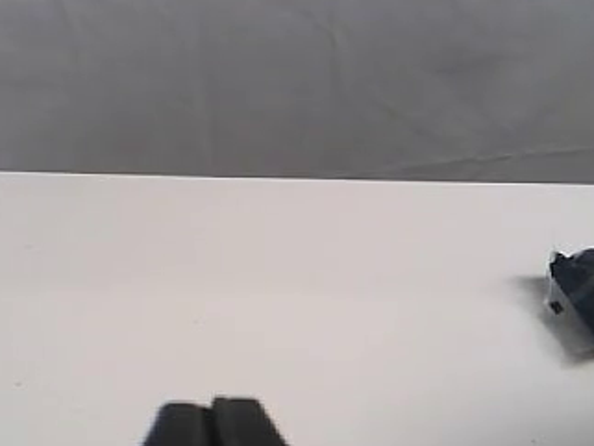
range the surface at <554, 206> to the surface at <63, 43> ... 19 inches
the surface at <136, 250> depth value ... 23 inches
the surface at <276, 374> or the surface at <554, 206> farther away ... The surface at <554, 206>
camera range to the surface at <63, 43> ... 35 inches
which farther the surface at <243, 330> vs the surface at <408, 63> ... The surface at <408, 63>
the surface at <408, 63> to the surface at <276, 374> straight line ... 21 inches
the surface at <556, 145> camera depth ... 38 inches
the surface at <556, 145> → the surface at <243, 330> length ... 22 inches
